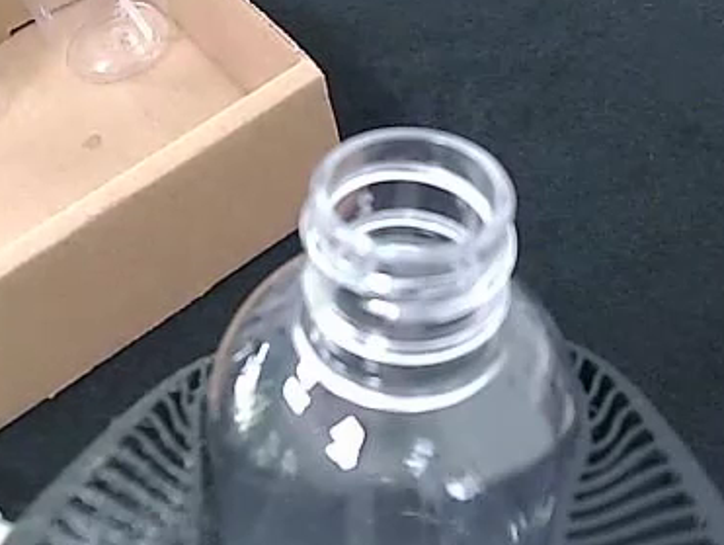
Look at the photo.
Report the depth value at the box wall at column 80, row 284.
8.3 inches
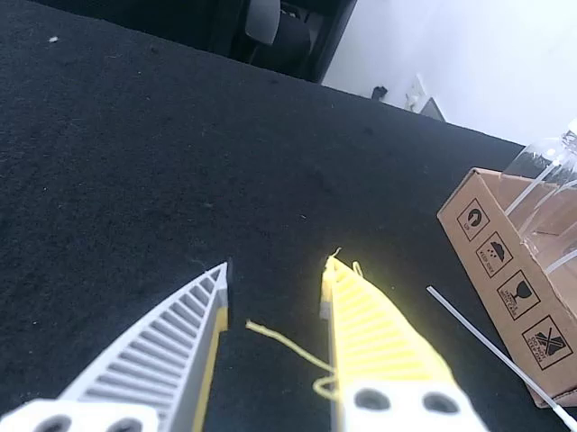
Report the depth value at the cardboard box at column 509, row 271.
10.2 inches
